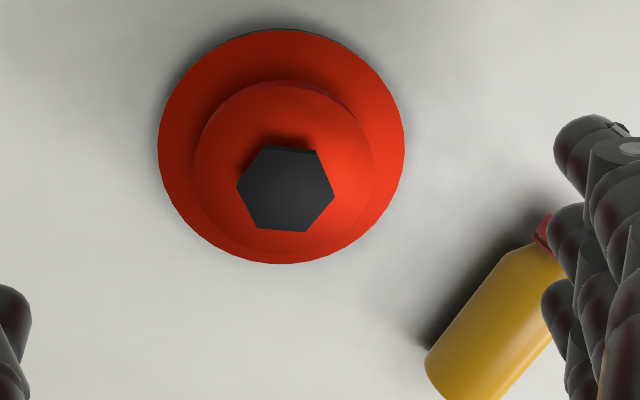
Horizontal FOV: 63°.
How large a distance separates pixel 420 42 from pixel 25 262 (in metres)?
0.202

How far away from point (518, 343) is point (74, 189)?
0.208 meters

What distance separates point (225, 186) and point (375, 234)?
0.084m

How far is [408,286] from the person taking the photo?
0.874 feet

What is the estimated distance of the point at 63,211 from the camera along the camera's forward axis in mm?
233

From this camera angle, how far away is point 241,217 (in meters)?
0.206

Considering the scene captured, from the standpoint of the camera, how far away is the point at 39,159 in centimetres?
22.2

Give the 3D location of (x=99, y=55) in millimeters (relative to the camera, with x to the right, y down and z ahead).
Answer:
(-87, -57, 207)

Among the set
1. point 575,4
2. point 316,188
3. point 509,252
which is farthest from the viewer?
point 509,252

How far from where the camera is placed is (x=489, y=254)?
0.263 m

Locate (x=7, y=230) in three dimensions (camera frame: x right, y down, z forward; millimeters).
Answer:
(-139, 14, 235)

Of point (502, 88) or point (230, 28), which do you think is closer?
point (230, 28)

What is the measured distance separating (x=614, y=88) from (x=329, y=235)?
142mm

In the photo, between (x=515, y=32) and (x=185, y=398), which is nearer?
(x=515, y=32)

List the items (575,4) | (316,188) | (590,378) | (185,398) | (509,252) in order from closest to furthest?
(590,378)
(316,188)
(575,4)
(509,252)
(185,398)

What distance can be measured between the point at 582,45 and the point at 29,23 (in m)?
0.223

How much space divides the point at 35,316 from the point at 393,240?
0.177 metres

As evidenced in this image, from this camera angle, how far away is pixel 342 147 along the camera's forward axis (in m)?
0.198

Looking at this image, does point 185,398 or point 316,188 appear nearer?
point 316,188

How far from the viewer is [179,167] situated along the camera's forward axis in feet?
0.716

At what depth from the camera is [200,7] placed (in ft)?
0.666

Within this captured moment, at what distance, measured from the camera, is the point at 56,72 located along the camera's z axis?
0.684 ft

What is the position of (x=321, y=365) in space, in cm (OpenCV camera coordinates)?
(0.1, 8.9, 28.3)
